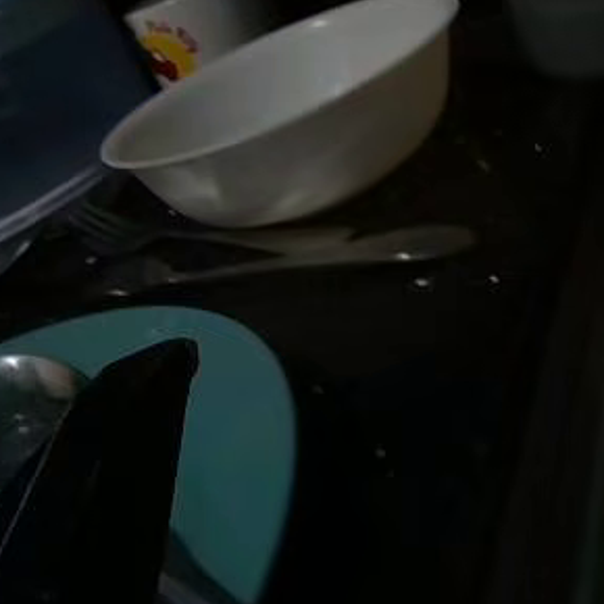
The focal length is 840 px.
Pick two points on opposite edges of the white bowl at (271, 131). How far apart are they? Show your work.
True size ~ 12.0 cm
Edges: (148, 185), (446, 57)
Apparent size = sqrt((446 - 148)**2 + (185 - 57)**2) = 324 px
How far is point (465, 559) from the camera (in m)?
0.168
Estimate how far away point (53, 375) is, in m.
0.257
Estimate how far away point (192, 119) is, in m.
0.390
